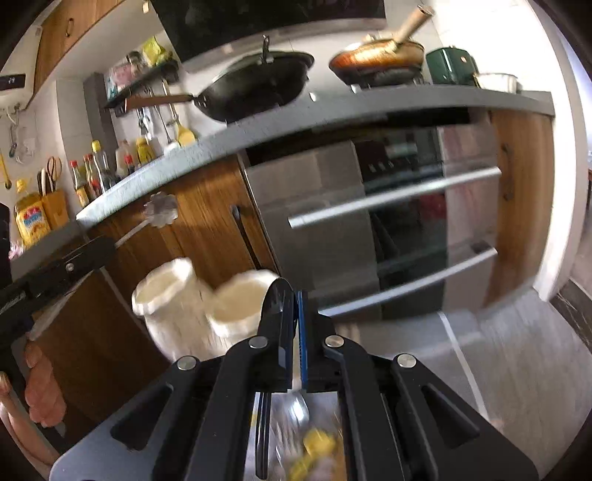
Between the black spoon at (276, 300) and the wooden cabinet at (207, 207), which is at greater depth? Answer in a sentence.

Of the black spoon at (276, 300) and the wooden cabinet at (207, 207), the camera is farther from the wooden cabinet.

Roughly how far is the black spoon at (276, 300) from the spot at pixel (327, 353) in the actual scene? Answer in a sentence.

The spot at pixel (327, 353) lies at a distance from the black spoon at (276, 300) of about 49 millimeters.

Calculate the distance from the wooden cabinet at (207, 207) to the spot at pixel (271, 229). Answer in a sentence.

From the wooden cabinet at (207, 207) to the spot at pixel (271, 229) it is 131 millimeters.

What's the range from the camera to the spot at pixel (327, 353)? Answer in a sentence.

In camera coordinates, the spot at pixel (327, 353) has a depth of 71 millimeters.

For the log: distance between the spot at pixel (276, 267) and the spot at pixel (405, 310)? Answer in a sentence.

As the crow flies, the spot at pixel (276, 267) to the spot at pixel (405, 310) is 357 millimeters.

